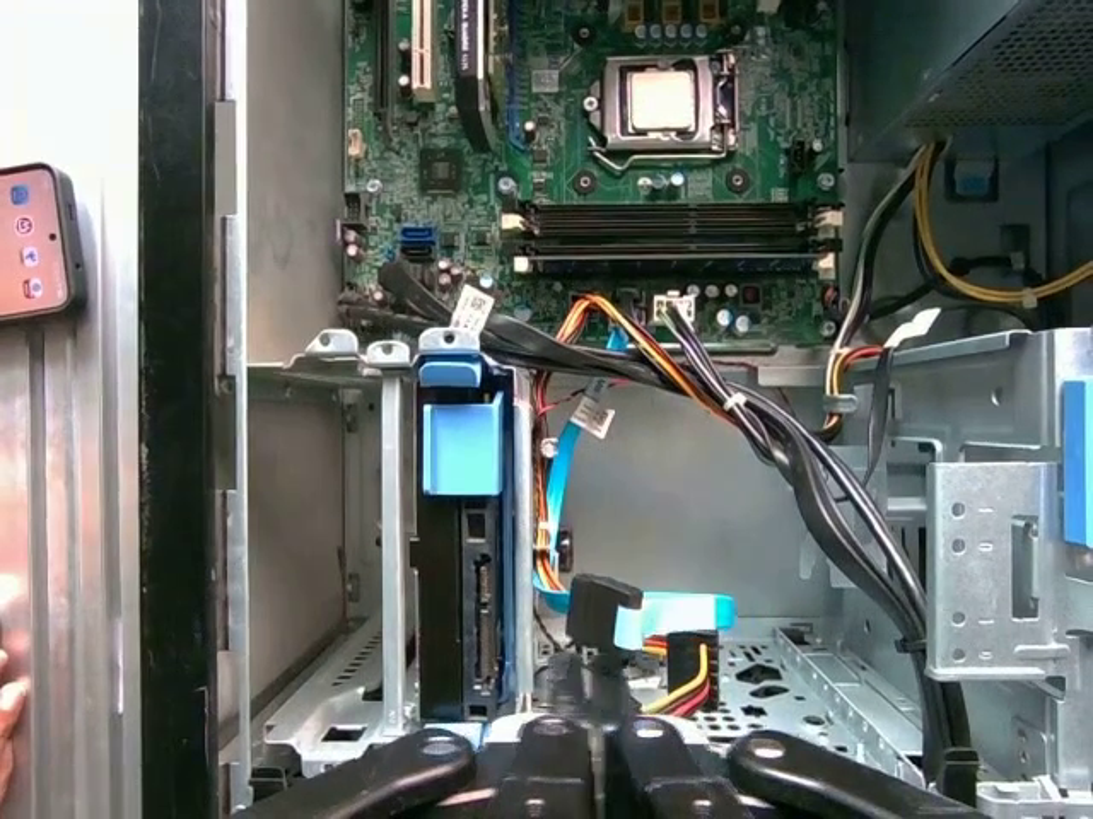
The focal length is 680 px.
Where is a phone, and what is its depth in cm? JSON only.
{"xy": [33, 239], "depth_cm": 34.5}
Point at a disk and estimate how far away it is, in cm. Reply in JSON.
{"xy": [463, 565], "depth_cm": 19.8}
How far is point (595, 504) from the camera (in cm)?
35.1
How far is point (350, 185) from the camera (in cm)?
33.6
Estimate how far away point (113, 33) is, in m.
0.357
